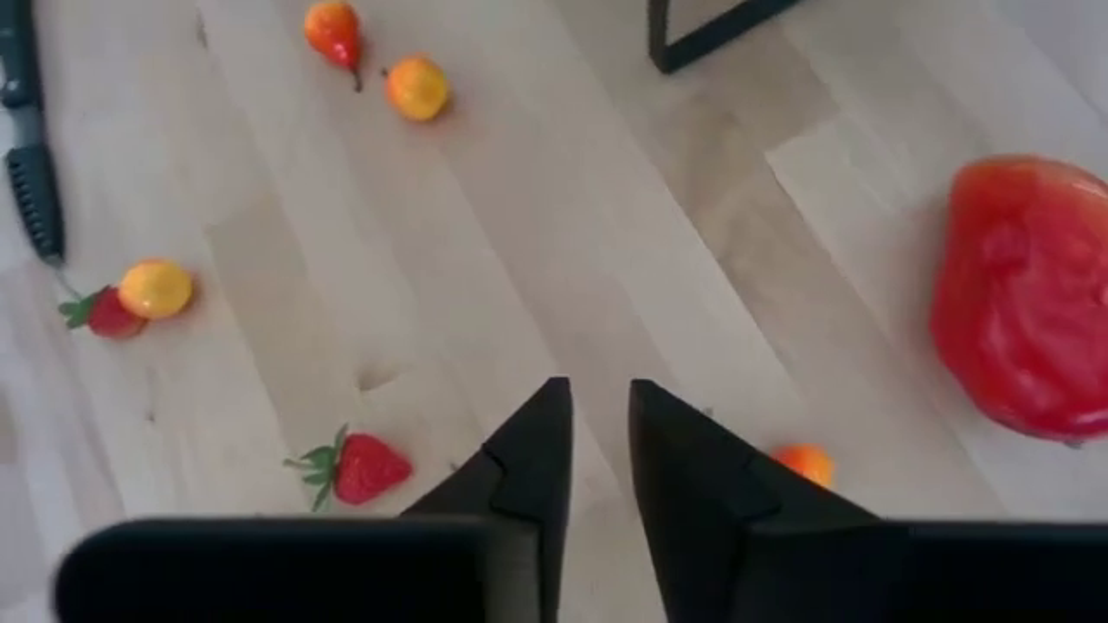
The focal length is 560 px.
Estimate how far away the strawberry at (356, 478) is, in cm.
25.6
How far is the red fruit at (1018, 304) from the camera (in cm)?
22.5
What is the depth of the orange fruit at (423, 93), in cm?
27.1
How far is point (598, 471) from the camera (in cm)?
26.3
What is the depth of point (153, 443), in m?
0.296
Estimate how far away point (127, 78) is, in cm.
34.6
